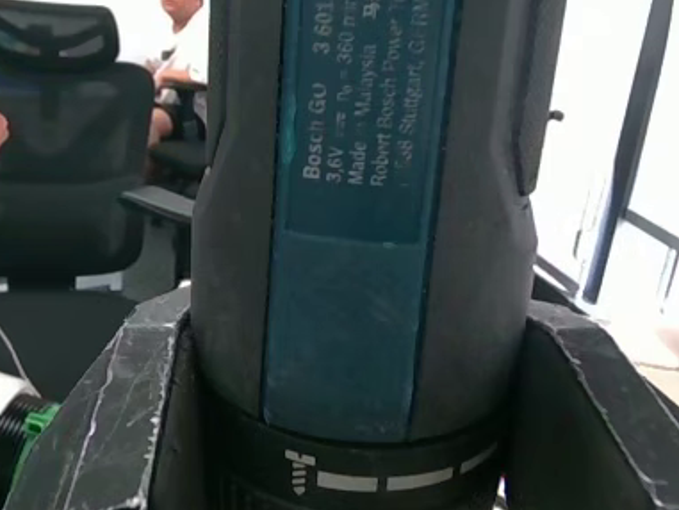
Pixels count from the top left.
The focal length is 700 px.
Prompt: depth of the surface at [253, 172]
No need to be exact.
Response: 0.07 metres

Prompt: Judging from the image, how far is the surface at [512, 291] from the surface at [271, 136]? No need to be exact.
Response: 0.03 metres

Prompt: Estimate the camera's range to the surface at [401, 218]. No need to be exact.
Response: 0.06 metres

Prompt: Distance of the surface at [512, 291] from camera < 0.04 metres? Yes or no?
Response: no

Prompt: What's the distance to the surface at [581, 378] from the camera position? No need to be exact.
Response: 0.07 metres

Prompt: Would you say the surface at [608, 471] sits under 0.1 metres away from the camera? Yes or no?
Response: yes

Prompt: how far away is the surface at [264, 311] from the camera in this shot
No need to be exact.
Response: 0.07 metres

